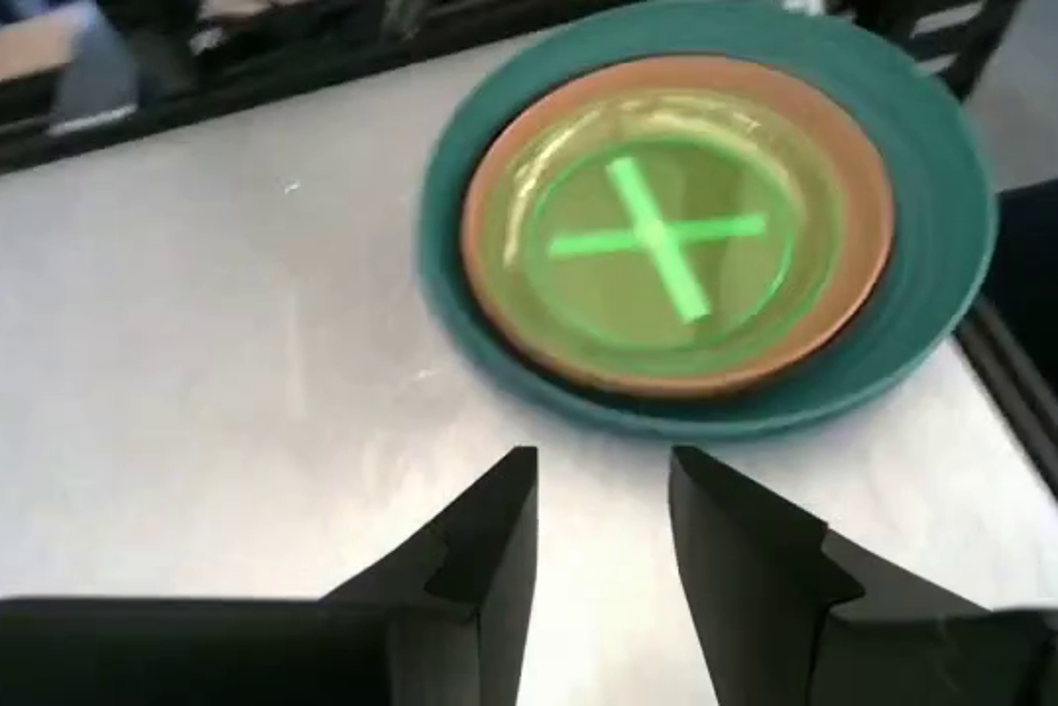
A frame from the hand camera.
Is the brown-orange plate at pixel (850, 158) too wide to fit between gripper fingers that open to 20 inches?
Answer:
no
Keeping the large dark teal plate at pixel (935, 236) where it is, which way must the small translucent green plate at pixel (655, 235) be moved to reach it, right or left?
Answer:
right
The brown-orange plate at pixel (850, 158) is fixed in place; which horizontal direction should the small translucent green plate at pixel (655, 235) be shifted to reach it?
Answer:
right
